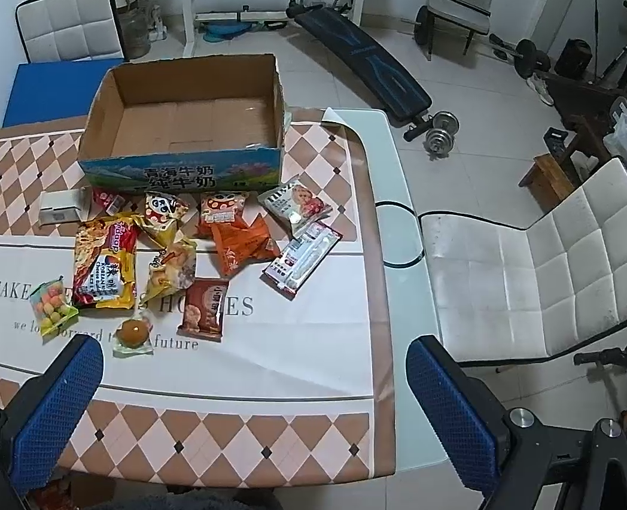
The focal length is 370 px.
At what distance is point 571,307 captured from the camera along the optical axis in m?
0.815

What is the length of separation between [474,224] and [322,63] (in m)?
1.374

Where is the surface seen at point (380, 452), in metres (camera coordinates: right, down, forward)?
(0.111, 0.299, 0.505)

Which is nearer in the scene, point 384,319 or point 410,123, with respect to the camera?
point 384,319

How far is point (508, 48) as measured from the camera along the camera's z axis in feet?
6.851

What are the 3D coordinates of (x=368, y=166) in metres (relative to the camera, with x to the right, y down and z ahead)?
(0.112, -0.173, 0.715)

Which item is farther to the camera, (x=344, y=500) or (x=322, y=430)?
(x=344, y=500)

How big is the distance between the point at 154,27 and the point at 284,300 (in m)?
2.152

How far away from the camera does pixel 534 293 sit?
94.7 cm

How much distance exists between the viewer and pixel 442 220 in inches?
39.49

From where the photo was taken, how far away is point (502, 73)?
6.818ft

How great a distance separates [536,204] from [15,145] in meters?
2.109

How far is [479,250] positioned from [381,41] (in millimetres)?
1670

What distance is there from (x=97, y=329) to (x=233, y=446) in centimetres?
28.6

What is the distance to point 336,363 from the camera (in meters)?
0.556

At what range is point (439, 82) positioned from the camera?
1.922m

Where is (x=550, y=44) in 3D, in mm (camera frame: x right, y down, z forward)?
(1846, -1477, 2011)

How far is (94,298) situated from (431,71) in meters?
2.133

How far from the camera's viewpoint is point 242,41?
1927 millimetres

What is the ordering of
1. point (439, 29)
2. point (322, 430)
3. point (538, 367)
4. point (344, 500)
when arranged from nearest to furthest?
1. point (322, 430)
2. point (344, 500)
3. point (538, 367)
4. point (439, 29)

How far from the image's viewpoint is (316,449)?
1.631 feet

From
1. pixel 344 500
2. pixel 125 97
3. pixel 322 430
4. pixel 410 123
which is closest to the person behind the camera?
pixel 322 430
